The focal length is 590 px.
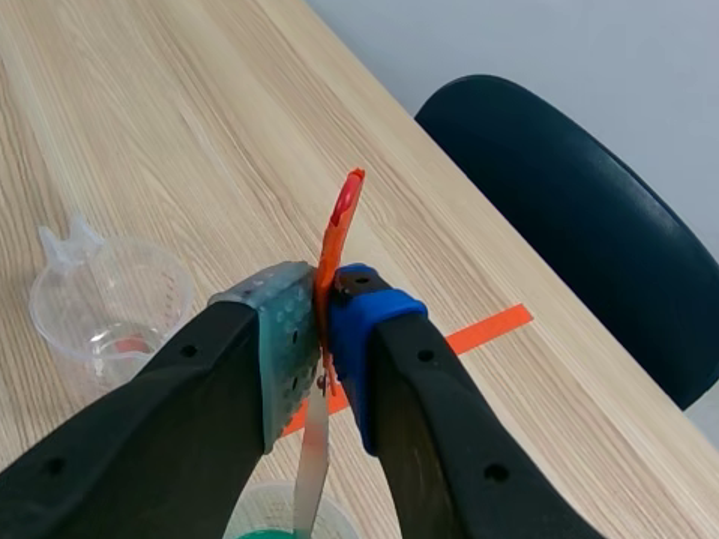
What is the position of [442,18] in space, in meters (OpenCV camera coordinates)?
(0.125, -0.381, 0.886)

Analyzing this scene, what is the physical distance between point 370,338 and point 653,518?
43.4 cm

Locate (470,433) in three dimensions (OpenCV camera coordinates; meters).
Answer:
(0.013, 0.019, 0.069)

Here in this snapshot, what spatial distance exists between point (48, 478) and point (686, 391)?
1.845 feet

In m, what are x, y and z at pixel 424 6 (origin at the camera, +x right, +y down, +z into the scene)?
(0.097, -0.394, 0.875)

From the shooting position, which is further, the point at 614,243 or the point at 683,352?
the point at 614,243

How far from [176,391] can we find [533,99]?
0.642 meters

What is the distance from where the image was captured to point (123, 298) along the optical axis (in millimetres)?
448

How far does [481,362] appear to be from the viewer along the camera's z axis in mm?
490

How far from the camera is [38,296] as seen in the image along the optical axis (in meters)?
0.353

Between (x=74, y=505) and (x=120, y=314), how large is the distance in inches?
16.69

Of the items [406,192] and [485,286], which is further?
[406,192]

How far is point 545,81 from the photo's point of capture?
94.8 centimetres

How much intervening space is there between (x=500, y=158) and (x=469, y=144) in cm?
4.2

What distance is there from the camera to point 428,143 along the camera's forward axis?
0.672 m

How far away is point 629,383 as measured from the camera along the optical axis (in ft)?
1.665

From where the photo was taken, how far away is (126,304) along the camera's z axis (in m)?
0.458

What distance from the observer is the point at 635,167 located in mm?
1058

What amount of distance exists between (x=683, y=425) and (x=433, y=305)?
0.782ft

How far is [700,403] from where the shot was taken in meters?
1.421

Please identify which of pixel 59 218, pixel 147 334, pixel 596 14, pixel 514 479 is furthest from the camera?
pixel 596 14

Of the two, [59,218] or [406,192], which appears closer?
[59,218]

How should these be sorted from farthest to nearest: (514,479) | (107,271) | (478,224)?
(478,224) → (107,271) → (514,479)
